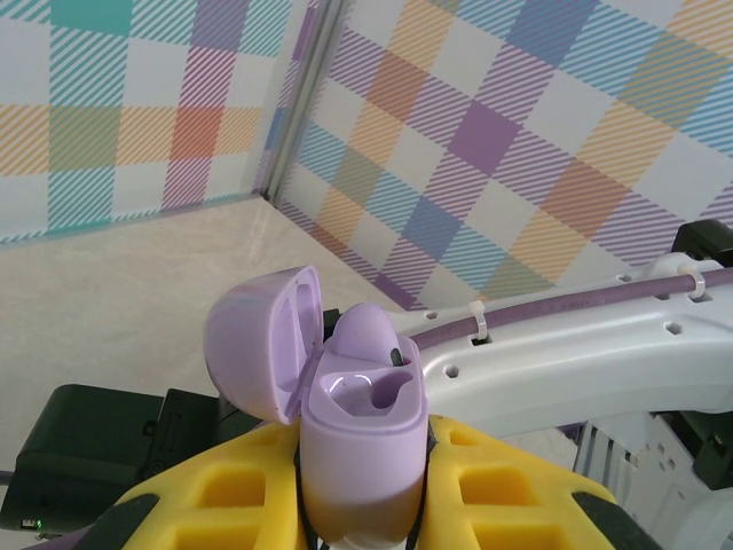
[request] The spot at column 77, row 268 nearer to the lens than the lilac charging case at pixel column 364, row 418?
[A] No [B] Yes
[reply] A
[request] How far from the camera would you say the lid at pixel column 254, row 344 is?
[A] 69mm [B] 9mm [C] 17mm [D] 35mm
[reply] A
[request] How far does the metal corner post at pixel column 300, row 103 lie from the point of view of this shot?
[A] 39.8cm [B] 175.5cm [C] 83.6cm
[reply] C
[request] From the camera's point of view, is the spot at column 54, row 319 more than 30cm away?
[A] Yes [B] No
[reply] A
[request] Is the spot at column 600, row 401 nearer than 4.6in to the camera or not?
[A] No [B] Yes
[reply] A
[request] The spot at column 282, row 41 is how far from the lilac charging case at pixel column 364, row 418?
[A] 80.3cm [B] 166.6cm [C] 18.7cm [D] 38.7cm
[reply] A
